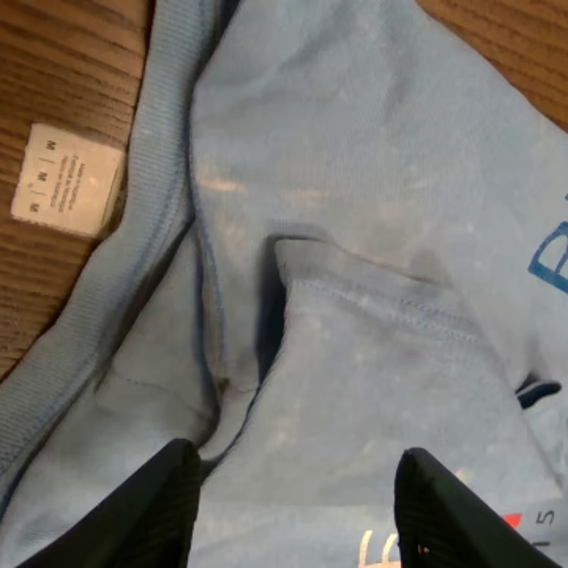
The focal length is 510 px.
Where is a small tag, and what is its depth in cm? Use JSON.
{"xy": [73, 172], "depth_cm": 14.1}
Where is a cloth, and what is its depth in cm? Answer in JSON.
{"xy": [423, 262], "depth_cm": 19.0}
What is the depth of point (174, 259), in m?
0.154
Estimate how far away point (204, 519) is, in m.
0.191
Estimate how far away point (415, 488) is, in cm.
8.1
